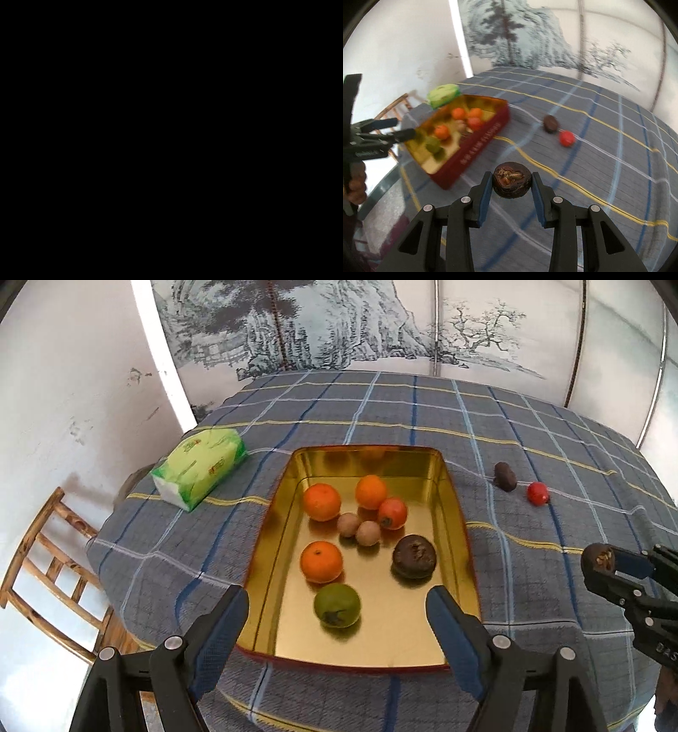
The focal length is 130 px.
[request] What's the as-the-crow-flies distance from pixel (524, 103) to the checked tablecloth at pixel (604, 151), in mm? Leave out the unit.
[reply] 262
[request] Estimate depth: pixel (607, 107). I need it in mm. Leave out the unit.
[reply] 342
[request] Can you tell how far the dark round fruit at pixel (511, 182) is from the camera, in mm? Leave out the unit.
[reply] 110
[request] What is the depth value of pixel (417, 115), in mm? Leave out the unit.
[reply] 436
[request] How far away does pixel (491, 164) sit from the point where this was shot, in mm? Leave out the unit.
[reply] 233
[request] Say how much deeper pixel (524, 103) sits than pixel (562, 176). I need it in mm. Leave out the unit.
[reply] 180
